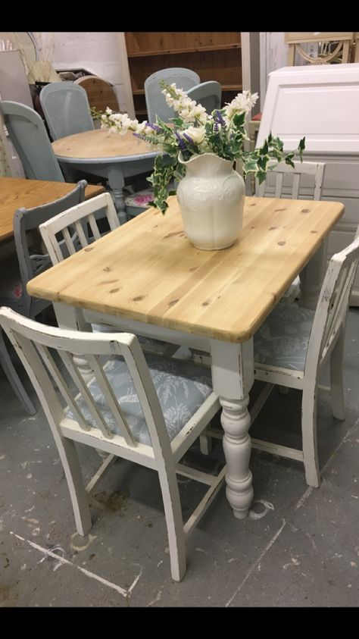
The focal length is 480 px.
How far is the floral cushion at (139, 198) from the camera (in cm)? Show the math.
Edge pixels: (125, 204), (153, 196)
Actual size ≈ 16.8 cm
Apparent size = √((153 − 125)² + (204 − 196)²) = 29 px
Distance = focal length × actual size ÷ apparent size = 480 × 16.8 ÷ 29 = 278.1 cm
